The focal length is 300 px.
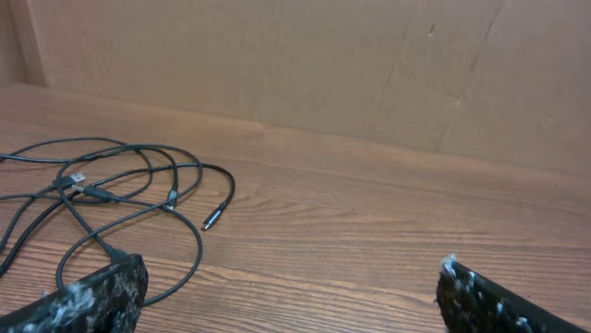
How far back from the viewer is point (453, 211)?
44.9cm

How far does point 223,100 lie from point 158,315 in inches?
17.43

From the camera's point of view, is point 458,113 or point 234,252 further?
point 458,113

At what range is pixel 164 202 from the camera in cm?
34.7

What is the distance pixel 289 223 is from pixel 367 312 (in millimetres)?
134

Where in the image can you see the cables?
(110, 200)

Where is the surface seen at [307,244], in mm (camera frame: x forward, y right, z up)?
(342, 13, -88)

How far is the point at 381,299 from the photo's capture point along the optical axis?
293mm

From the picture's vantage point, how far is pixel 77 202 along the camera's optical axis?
337 mm

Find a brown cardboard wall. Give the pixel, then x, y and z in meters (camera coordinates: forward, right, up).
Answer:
(370, 64), at (0.561, 0.140, 0.193)

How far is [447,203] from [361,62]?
0.293 meters

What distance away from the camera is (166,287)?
0.266 meters

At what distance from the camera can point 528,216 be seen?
18.51 inches

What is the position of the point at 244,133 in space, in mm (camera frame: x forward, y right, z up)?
(563, -97, 63)

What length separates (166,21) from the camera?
0.539 metres

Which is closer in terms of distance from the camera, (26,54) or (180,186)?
(180,186)

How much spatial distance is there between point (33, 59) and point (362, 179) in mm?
674

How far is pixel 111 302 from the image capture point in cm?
7.7

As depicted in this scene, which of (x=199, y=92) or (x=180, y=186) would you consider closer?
(x=180, y=186)
